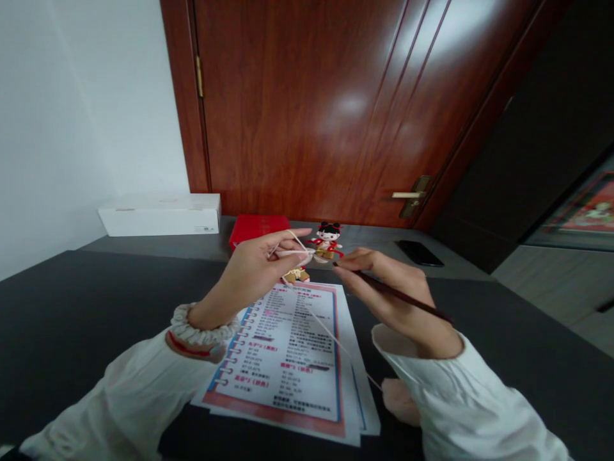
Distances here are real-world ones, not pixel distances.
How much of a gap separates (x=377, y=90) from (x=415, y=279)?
835 mm

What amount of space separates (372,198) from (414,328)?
0.809 m

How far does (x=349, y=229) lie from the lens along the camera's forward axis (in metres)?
0.954

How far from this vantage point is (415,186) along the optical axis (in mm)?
875

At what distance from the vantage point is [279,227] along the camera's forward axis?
67.7 cm

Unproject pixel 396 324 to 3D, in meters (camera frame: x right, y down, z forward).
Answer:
(0.072, 0.101, 0.178)

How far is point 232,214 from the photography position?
36.07 inches

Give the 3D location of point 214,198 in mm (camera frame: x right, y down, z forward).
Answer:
(-360, -165, 745)

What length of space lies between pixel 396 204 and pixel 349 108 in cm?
51.7

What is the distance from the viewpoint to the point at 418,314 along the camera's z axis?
17.5 centimetres

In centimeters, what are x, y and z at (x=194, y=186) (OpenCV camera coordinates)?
(-47.7, -24.6, 80.0)

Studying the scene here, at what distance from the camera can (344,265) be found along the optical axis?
7.51 inches

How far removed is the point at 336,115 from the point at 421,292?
79.8 cm

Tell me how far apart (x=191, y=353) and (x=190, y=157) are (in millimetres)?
837

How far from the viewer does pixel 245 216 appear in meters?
0.656

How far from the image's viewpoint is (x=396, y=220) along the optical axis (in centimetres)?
99.0

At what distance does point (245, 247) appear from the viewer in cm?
19.9

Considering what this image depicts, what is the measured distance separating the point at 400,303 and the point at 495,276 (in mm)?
750
